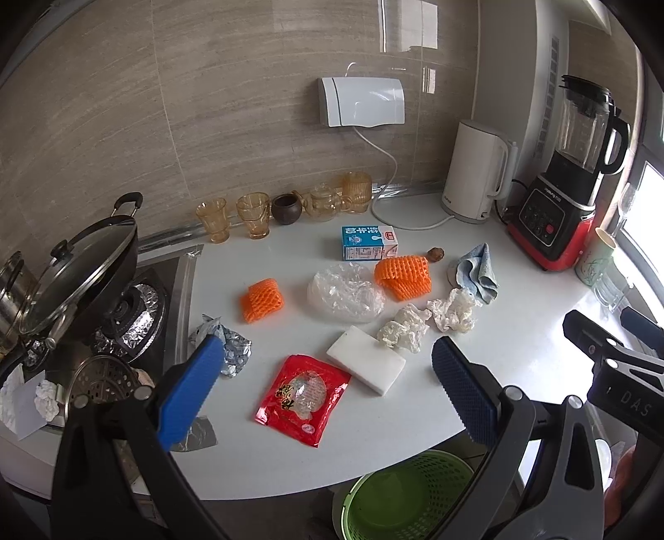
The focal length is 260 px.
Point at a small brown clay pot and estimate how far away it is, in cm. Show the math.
Position in the image: (286, 207)
Edges: (273, 215), (300, 202)
Span in the image = √((300 − 273)² + (215 − 202)²) = 30 px
Physical span ≈ 7.1 cm
Distance = focal length × physical span ÷ span in the image = 260 × 7.1 ÷ 30 = 61.5 cm
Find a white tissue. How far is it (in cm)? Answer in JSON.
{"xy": [452, 314], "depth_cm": 38.6}
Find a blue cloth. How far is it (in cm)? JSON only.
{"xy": [471, 272], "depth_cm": 43.3}
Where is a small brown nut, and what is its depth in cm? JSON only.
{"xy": [434, 254], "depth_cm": 48.3}
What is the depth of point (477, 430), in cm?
6.5
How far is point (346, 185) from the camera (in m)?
0.59
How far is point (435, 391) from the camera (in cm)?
31.1
